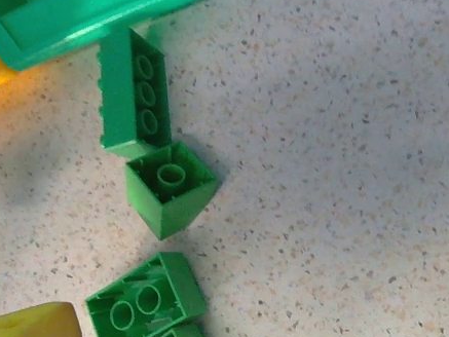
Input: At what distance from the camera does the green brick at pixel [134, 110] appear?
1. 13.6 cm
2. 19.5 cm
3. 9.5 cm
4. 27.9 cm
Output: 2
Input: Estimate the physical length of the green brick at pixel [134, 110] from the picture.
1. 3.4 cm
2. 0.9 cm
3. 1.8 cm
4. 6.6 cm
Output: 4
